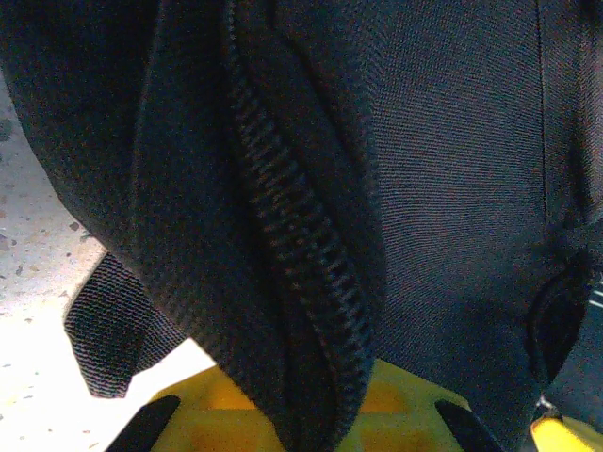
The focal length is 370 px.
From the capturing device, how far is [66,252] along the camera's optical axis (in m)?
0.106

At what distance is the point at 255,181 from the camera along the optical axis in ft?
0.206

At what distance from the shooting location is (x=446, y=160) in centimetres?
16.3

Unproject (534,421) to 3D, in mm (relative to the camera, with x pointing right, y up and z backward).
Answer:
(134, -113, -209)

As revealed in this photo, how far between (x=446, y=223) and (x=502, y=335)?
81 millimetres

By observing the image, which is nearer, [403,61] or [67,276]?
[67,276]

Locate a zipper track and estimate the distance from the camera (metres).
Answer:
(301,264), 0.059 metres

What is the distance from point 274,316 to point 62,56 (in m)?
0.070

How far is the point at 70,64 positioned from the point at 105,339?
79 mm

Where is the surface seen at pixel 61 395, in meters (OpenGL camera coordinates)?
(-0.078, -0.055, -0.118)

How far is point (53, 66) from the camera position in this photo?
0.249 feet

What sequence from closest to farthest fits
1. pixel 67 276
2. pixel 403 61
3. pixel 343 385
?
1. pixel 343 385
2. pixel 67 276
3. pixel 403 61

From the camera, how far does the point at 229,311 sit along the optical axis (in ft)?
0.203

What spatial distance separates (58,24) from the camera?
76 mm

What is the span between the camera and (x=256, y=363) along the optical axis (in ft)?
0.202

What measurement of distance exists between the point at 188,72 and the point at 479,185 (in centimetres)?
15.4

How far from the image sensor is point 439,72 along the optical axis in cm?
14.9

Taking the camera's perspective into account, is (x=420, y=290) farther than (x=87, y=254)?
Yes
